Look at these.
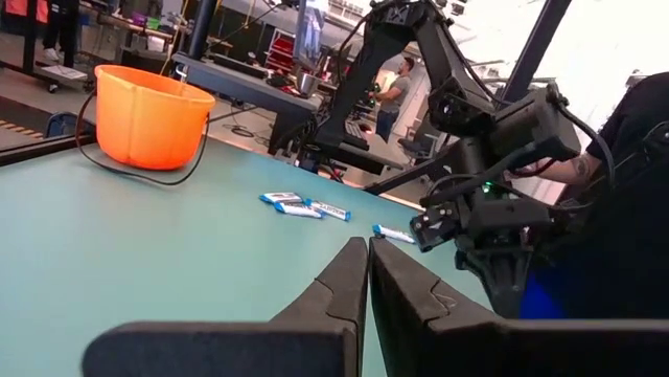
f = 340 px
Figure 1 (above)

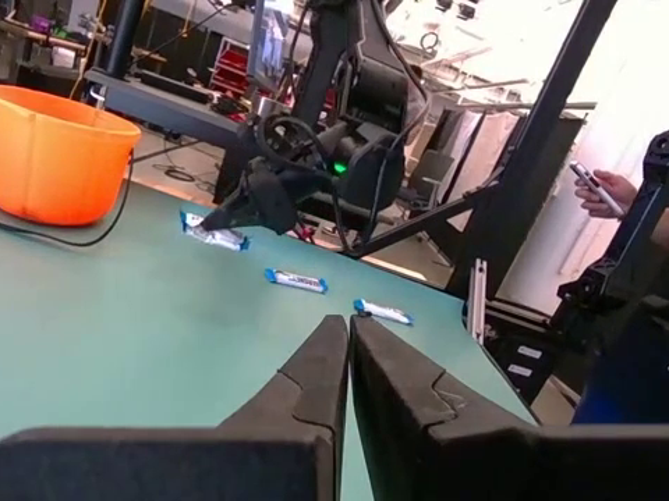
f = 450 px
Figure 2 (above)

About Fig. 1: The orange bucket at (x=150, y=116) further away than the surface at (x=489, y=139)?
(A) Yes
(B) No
(A) Yes

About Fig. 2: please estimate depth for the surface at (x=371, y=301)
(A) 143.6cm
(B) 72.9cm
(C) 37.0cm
(B) 72.9cm

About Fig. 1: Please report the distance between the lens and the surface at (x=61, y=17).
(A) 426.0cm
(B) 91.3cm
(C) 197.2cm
(A) 426.0cm

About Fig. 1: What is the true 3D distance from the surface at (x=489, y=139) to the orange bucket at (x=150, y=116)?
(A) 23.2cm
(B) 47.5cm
(B) 47.5cm

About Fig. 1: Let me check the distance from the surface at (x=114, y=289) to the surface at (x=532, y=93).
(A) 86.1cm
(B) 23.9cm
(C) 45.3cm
(C) 45.3cm

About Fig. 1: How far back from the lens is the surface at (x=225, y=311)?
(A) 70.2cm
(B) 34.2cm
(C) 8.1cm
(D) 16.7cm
(B) 34.2cm

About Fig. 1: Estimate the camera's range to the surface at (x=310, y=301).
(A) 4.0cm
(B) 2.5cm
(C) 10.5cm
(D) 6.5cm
(D) 6.5cm

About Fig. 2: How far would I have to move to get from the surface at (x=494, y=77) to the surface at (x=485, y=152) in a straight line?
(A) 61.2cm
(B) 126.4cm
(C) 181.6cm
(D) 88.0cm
(D) 88.0cm

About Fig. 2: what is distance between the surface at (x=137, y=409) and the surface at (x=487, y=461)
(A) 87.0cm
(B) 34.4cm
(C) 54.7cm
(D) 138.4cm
(B) 34.4cm

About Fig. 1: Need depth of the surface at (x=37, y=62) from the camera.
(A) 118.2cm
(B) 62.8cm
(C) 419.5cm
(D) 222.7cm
(C) 419.5cm

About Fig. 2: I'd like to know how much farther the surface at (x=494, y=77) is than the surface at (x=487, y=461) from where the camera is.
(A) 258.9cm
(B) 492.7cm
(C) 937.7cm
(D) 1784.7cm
(B) 492.7cm

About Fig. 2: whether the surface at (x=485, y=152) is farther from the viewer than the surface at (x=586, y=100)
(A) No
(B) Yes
(B) Yes

